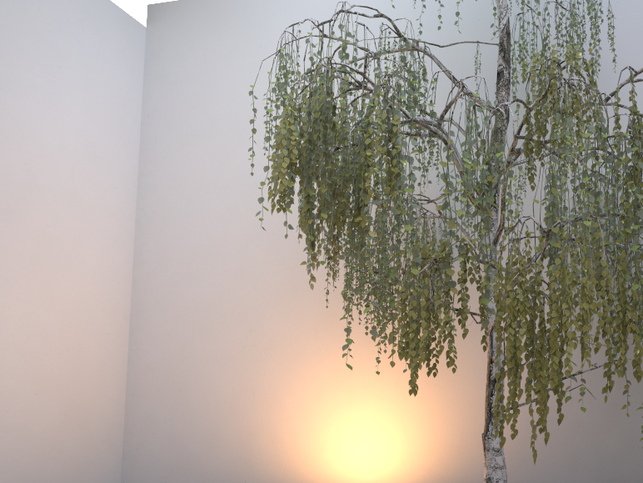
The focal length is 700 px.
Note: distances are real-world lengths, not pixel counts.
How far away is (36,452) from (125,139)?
1.91 metres

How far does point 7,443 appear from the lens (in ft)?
12.4

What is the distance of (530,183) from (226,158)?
245 cm

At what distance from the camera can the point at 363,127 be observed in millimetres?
2537

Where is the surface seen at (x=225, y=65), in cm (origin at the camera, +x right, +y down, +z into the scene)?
(-59, -108, 474)

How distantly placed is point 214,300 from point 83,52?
1579 millimetres

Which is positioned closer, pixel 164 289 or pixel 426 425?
pixel 426 425

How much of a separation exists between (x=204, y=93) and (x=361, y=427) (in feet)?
7.63

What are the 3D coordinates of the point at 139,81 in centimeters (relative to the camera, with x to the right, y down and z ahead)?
(-113, -99, 493)

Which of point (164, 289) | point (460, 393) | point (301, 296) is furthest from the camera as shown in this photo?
point (164, 289)

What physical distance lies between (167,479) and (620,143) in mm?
3236

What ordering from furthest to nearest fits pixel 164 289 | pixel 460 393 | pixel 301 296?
pixel 164 289 → pixel 301 296 → pixel 460 393

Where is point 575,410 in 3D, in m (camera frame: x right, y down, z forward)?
(1.31, 0.88, 3.43)

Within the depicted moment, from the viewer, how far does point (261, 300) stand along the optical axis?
4.30m

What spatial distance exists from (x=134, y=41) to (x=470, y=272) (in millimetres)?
3269

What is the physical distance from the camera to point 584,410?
122 inches

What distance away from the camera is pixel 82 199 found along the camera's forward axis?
4.38 meters

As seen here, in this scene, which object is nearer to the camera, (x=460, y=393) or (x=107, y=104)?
(x=460, y=393)

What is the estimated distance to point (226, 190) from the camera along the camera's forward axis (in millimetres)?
4550

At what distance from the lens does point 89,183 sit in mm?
4443

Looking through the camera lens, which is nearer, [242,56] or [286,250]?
[286,250]

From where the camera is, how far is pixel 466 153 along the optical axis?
2401 millimetres

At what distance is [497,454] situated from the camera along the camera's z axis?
9.89 ft
